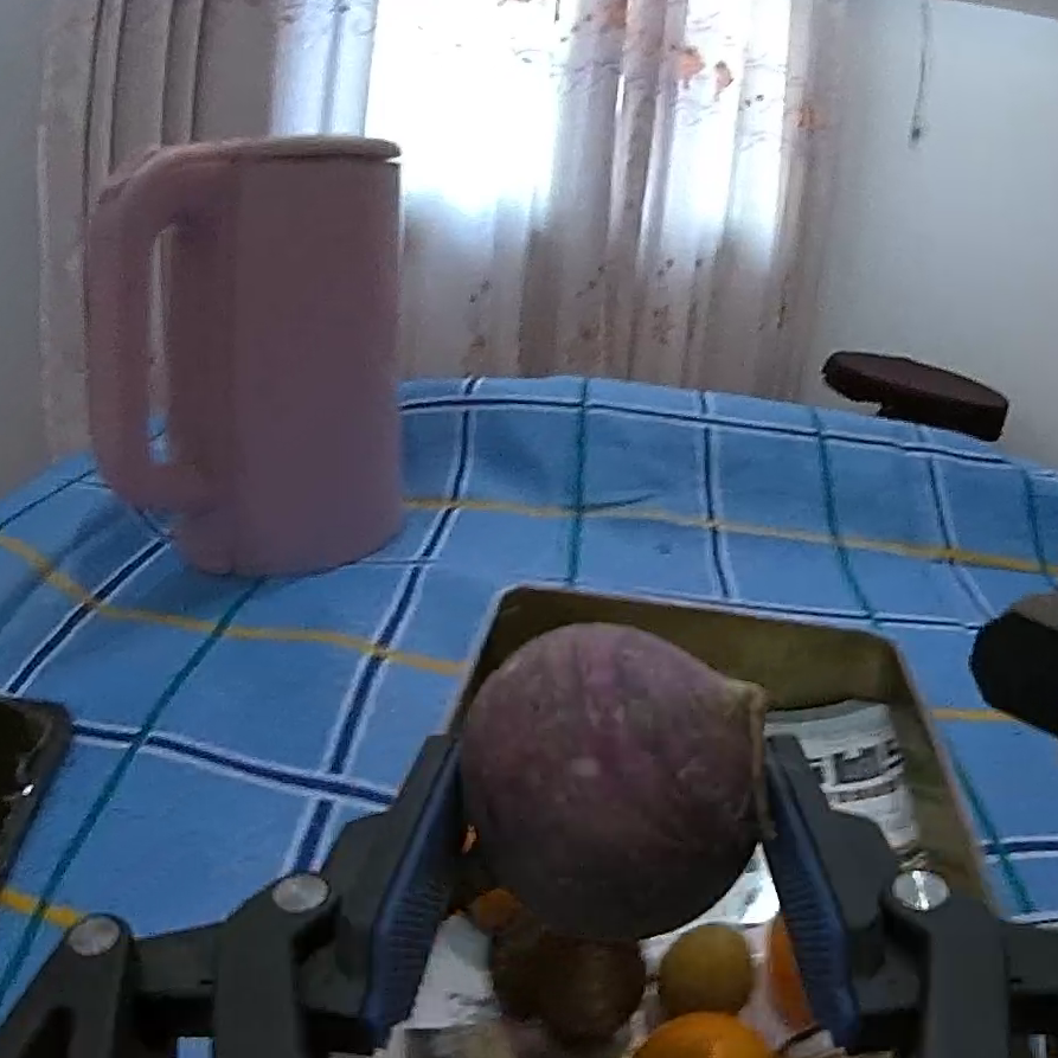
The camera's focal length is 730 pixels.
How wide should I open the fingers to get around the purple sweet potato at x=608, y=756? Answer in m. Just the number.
0.042

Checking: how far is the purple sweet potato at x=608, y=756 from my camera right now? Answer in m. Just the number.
0.093

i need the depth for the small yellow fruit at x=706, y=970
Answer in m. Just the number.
0.153

